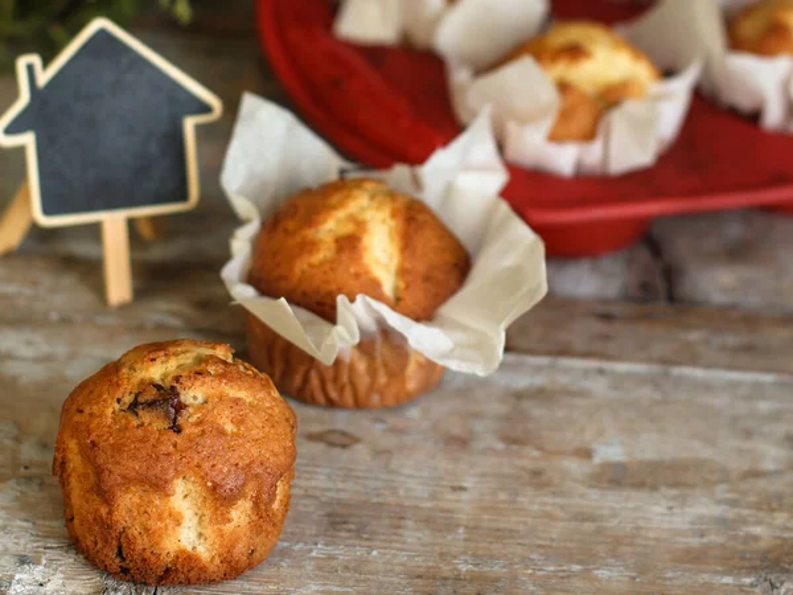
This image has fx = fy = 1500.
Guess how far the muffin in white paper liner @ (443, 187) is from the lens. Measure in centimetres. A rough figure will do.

48 cm

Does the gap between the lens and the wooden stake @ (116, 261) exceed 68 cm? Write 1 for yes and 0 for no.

0

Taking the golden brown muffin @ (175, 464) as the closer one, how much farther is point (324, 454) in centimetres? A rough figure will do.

6 cm

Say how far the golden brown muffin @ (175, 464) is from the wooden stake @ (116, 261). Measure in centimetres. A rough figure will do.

12 cm

